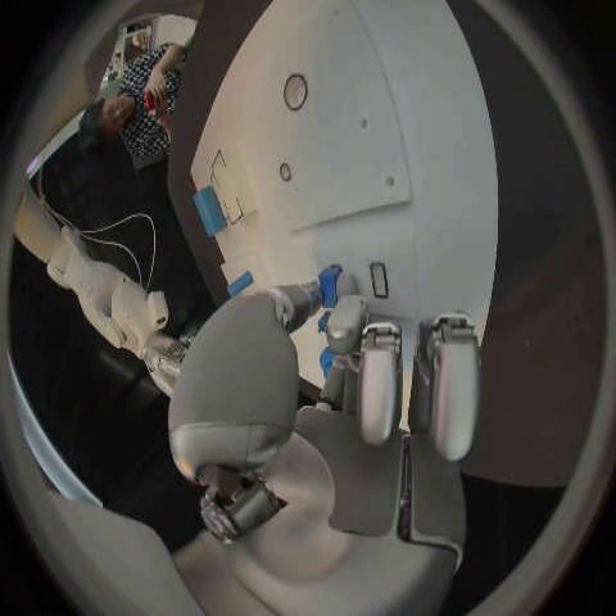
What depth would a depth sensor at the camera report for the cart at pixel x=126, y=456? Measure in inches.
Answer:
I can't find the cart in this picture.
